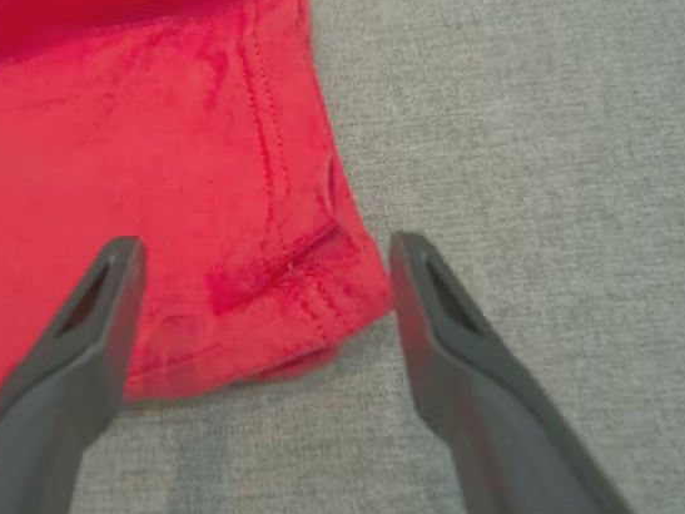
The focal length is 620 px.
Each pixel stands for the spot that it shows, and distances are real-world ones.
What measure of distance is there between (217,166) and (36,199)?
0.049 meters

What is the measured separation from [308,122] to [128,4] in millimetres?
65

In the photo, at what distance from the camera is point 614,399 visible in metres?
0.149

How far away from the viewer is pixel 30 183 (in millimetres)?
154

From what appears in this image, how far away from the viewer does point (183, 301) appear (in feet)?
0.442

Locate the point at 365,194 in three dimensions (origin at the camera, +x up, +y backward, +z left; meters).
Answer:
(0.016, -0.164, -0.006)

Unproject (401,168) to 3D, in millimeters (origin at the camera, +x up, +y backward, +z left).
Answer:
(24, -167, -15)

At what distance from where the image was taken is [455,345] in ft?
0.283

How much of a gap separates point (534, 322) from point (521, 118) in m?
0.057

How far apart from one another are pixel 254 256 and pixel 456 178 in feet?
0.204

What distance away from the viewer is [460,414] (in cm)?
8.4

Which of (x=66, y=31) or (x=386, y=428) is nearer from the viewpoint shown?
(x=386, y=428)

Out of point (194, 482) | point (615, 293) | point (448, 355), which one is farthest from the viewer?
point (615, 293)

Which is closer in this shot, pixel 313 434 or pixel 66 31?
pixel 313 434

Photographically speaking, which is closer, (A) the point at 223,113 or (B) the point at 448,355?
(B) the point at 448,355

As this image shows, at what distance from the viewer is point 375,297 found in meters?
0.129

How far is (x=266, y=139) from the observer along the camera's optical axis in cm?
15.8

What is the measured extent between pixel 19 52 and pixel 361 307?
0.126 m

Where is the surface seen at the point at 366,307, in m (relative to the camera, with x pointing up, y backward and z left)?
(-0.010, -0.129, -0.004)

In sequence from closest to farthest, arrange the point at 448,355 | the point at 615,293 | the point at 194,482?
1. the point at 448,355
2. the point at 194,482
3. the point at 615,293

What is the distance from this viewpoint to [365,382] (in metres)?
0.146

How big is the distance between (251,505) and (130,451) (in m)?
0.029

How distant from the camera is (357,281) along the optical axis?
13.0 cm
